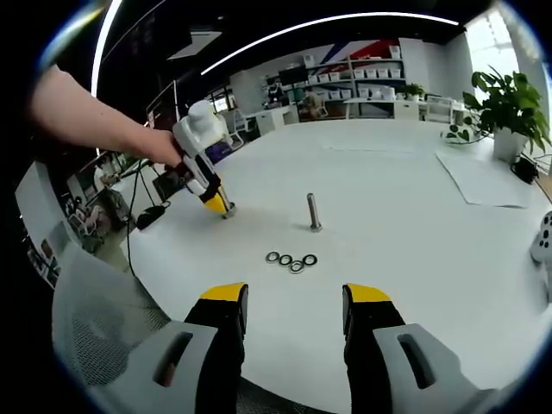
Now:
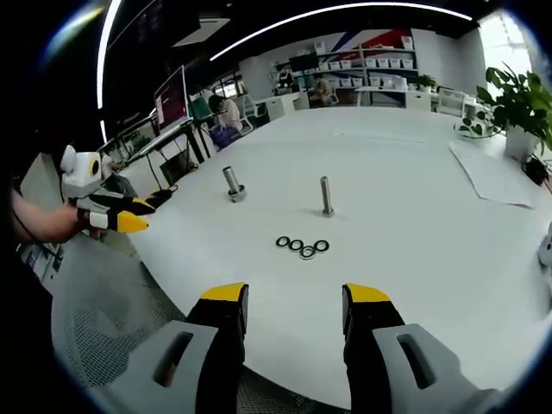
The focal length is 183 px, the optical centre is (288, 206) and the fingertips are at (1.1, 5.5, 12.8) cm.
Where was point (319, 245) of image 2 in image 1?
[308, 259]
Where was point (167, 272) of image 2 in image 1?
[162, 286]
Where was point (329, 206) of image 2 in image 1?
[316, 221]
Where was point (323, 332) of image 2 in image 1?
[320, 338]
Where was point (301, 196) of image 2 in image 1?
[290, 211]
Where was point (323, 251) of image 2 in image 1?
[312, 265]
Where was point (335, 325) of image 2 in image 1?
[334, 327]
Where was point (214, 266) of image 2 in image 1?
[207, 282]
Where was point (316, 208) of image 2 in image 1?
[304, 223]
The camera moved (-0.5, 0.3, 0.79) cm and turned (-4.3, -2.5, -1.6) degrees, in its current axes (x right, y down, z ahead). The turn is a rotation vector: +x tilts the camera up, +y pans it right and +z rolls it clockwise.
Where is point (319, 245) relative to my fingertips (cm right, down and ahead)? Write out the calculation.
In image 1: (308, 259)
Lens distortion: small
Corrected for the turn = (308, 259) rotated by (4.3, 2.5, 1.6) degrees = (314, 245)
Disparity in x = 314 - 319 = -5 px, too small to triangulate
Estimated depth: about 22.3 cm
Right of the camera: about 4.0 cm
Down from the camera: about 5.0 cm
From the fingertips = (right, down, depth) - fingertips = (4.0, 5.0, 22.3) - (1.1, 5.5, 12.8) = (2.9, -0.5, 9.5) cm
Is that point where the fingertips would close? no
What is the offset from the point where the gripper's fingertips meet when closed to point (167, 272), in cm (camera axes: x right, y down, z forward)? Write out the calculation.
In image 1: (162, 286)
Lens distortion: too large to triangulate
Estimated depth: about 23.7 cm
Right of the camera: about -19.8 cm
Down from the camera: about 10.9 cm
From the fingertips = (right, down, depth) - fingertips = (-19.8, 10.9, 23.7) - (1.1, 5.5, 12.8) = (-20.9, 5.4, 10.9) cm
Is that point where the fingertips would close? no
